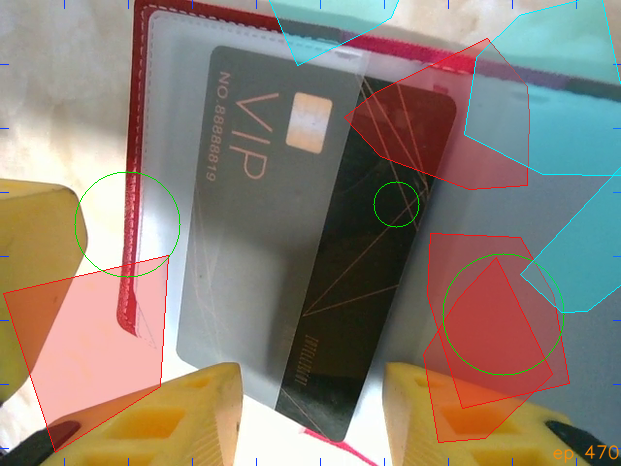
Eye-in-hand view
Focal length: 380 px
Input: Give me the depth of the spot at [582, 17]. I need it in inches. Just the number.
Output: 2.6
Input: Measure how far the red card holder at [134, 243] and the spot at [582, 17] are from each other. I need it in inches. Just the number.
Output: 4.7
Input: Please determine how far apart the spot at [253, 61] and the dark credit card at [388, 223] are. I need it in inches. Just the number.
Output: 1.8
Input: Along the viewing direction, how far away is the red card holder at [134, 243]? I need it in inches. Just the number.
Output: 4.6
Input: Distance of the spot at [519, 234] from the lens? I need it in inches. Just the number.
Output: 3.0
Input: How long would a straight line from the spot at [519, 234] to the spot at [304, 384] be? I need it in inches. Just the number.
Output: 2.5
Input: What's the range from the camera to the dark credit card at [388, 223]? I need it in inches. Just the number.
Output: 3.2
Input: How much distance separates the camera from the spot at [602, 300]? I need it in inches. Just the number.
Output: 2.9
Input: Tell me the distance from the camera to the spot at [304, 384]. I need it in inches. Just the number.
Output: 3.9
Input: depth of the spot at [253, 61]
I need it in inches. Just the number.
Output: 3.3
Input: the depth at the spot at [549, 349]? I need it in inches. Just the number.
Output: 3.1
